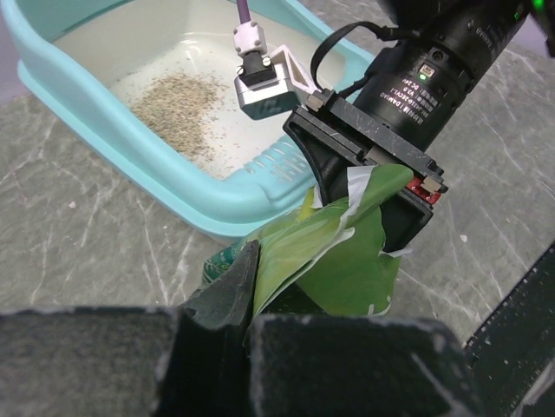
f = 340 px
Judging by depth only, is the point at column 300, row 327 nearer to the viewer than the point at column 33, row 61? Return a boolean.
True
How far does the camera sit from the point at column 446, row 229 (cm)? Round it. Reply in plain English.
Depth: 42 cm.
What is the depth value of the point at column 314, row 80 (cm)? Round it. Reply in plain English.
About 23 cm from the camera.
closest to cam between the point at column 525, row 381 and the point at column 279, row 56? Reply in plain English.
The point at column 279, row 56, I think.
